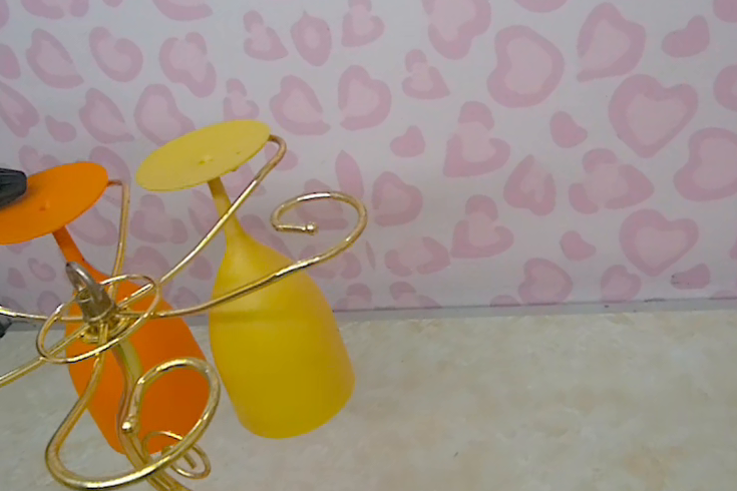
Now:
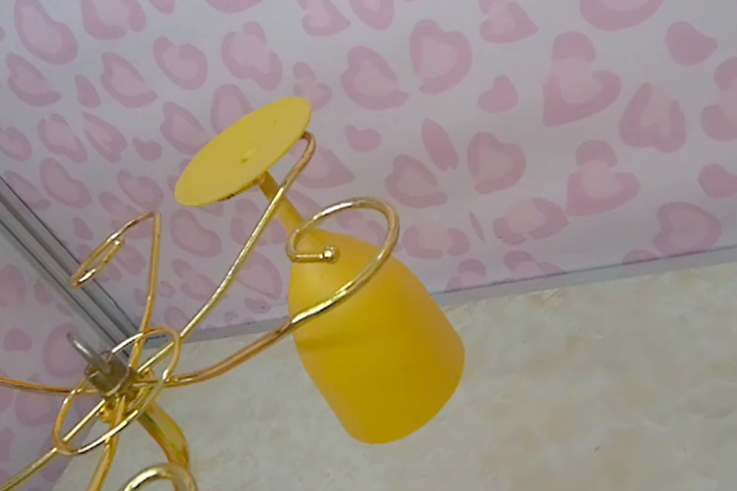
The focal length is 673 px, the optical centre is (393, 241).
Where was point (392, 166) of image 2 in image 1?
[303, 188]
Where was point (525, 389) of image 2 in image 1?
[398, 401]
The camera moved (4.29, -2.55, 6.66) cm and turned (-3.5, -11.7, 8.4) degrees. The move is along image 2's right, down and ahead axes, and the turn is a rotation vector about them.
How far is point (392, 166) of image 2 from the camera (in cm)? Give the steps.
Match in image 1: (303, 188)
Lens distortion: small
Without the rotation = (303, 188) rotated by (3.5, 11.7, -8.4) degrees = (431, 151)
Parallax in x = 431 − 392 = 39 px
Pixels from centre = 431 − 393 = 38 px
Depth = (focal length × move right − pixels from centre × move ahead) / parallax = (673 × 4.29 − 38 × 6.66) / 39 = (2887.17 − 253.08) / 39 = 2634.09 / 39 = 67.5 cm
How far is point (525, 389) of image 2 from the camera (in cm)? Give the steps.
Match in image 1: (398, 401)
Lens distortion: small, but non-square pixels can throw off triangulation
Depth ≈ 58.5 cm
